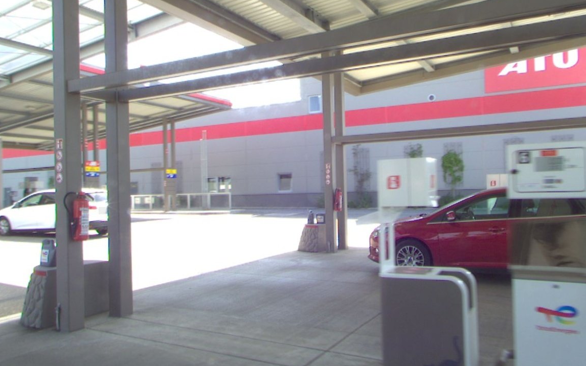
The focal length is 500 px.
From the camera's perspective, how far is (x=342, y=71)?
15.2 feet

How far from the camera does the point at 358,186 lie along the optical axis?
106 feet

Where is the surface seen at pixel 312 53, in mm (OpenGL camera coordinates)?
(154, 989, -3983)

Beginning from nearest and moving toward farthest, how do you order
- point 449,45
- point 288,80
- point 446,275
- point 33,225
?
point 449,45 → point 288,80 → point 446,275 → point 33,225

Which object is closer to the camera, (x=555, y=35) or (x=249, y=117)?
(x=555, y=35)

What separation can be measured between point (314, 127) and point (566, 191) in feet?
100

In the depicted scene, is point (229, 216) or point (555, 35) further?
point (229, 216)

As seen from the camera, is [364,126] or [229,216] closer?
[229,216]

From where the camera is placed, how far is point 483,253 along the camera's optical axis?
25.1 ft

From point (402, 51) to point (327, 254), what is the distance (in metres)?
7.49

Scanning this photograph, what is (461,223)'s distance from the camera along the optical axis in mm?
7783

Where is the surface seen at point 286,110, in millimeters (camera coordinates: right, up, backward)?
(-436, 4869, -34716)

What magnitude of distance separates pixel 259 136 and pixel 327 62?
103 ft

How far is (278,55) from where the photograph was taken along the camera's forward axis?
13.3 feet

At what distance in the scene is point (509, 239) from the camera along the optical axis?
7.47 m

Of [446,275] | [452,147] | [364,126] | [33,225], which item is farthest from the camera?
[364,126]

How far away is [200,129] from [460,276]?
104 feet

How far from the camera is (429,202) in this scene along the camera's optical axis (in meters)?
3.79

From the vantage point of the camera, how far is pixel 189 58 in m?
4.50

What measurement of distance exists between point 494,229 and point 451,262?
2.66ft

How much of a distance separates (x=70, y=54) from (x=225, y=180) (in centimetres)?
3664

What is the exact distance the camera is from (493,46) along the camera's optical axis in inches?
157

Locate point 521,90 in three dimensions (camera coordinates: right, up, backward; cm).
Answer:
(1258, 488, -2782)
